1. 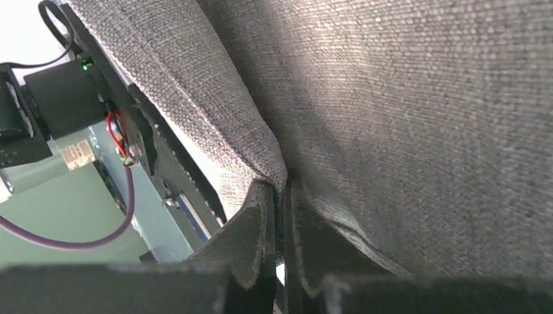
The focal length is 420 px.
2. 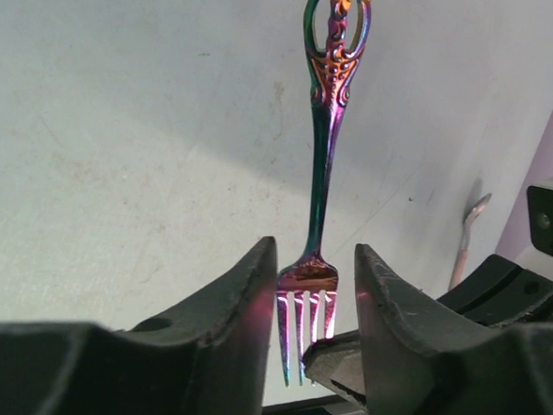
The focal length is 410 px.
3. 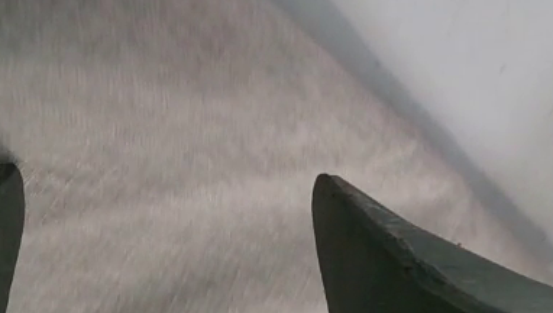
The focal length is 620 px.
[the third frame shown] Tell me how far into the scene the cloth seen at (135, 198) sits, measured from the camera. About 18.0 centimeters
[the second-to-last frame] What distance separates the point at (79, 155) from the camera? About 22.7 centimeters
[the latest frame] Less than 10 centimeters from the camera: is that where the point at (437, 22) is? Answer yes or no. No
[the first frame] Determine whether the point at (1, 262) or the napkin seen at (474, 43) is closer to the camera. The napkin seen at (474, 43)
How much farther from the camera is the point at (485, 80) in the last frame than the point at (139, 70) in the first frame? 14.7 centimeters
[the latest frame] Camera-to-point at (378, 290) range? About 10.8 centimeters
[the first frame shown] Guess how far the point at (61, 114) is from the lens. About 37.3 centimeters
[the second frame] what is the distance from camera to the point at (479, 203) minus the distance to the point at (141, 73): About 33.1 centimeters
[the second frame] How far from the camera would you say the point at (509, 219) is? About 72.0 centimeters
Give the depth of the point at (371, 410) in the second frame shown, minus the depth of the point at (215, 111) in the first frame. -2.7 centimeters
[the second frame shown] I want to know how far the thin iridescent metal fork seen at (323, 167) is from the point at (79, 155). About 14.8 centimeters
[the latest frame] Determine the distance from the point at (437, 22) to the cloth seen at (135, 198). About 12.6 centimeters
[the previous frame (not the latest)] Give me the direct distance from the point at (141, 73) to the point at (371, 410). About 20.8 centimeters
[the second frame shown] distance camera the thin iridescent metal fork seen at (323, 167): About 14.3 centimeters
